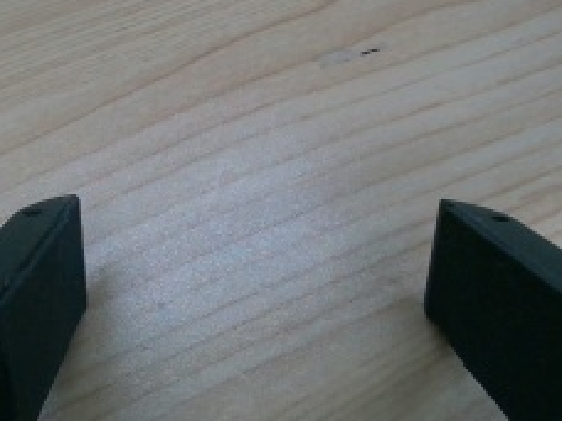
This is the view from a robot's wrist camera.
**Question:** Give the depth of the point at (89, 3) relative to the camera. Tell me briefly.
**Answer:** Approximately 5.6 in.

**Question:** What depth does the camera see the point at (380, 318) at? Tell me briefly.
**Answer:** It's roughly 4.3 in from the lens.

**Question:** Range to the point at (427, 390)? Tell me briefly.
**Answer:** Depth: 4.1 in.

